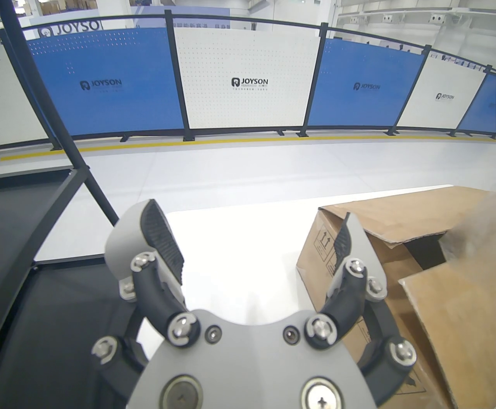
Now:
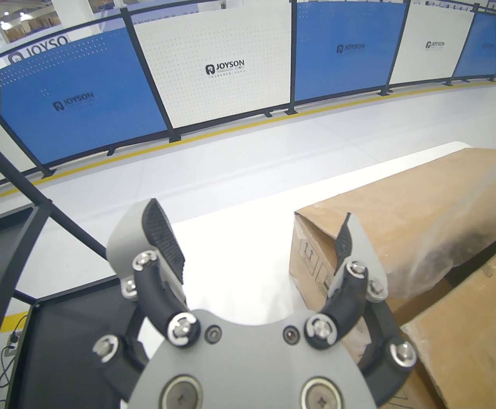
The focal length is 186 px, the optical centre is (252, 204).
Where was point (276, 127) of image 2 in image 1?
[286, 146]
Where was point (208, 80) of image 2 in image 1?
[232, 91]
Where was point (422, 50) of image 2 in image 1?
[432, 100]
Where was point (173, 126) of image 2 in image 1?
[190, 126]
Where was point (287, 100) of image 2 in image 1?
[301, 123]
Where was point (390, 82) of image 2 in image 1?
[398, 124]
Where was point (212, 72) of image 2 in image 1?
[237, 84]
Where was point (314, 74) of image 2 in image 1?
[329, 104]
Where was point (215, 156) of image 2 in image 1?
[225, 161]
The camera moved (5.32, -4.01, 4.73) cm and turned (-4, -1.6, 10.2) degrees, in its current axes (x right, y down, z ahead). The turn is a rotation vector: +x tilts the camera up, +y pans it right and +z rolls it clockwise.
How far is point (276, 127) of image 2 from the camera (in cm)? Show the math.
In image 1: (286, 146)
Lens distortion: small
With the camera's turn undone = (286, 146) rotated by (4, 1.6, -10.2) degrees = (280, 125)
Parallax in x = 280 − 276 = 4 px, too small to triangulate
Depth by eye ≈ 209.9 cm
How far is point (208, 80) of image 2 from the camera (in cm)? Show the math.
In image 1: (232, 91)
Lens distortion: small
With the camera's turn undone = (232, 91) rotated by (4, 1.6, -10.2) degrees = (215, 78)
Parallax in x = 215 − 208 = 7 px, too small to triangulate
Depth by eye ≈ 185.4 cm
